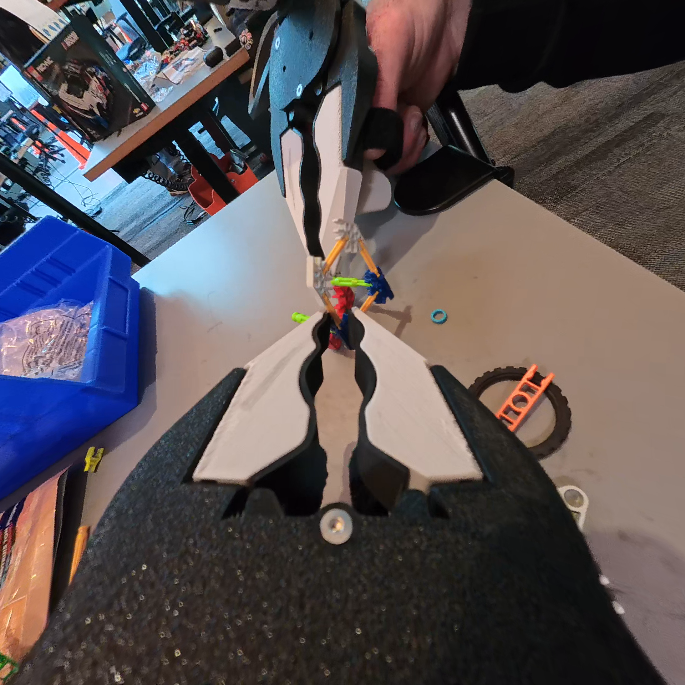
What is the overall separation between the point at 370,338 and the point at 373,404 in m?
0.03

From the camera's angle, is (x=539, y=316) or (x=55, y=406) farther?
(x=55, y=406)

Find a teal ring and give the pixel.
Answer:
(438, 316)

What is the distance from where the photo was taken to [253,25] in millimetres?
1125

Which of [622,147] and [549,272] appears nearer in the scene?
[549,272]

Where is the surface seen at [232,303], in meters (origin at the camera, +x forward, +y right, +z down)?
(0.275, -0.105, -0.037)

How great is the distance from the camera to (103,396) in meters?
0.23

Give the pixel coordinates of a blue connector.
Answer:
(344, 328)

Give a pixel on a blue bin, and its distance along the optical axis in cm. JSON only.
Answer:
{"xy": [55, 333], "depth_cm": 28.8}

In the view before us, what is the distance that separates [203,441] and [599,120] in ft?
5.40

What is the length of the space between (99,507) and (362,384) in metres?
0.26

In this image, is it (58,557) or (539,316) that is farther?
(58,557)

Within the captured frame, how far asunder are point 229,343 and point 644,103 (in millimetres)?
1648

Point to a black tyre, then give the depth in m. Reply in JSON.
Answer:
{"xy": [560, 417], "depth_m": 0.130}

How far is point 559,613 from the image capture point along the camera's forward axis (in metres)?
0.04

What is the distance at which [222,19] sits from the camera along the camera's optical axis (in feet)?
4.07

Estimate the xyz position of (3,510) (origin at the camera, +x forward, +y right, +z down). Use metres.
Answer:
(0.275, -0.325, 0.161)

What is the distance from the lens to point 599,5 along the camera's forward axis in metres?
0.18

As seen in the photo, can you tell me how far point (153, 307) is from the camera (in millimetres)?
332

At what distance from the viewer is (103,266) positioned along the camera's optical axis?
308 millimetres

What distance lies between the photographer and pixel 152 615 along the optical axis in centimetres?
4.1
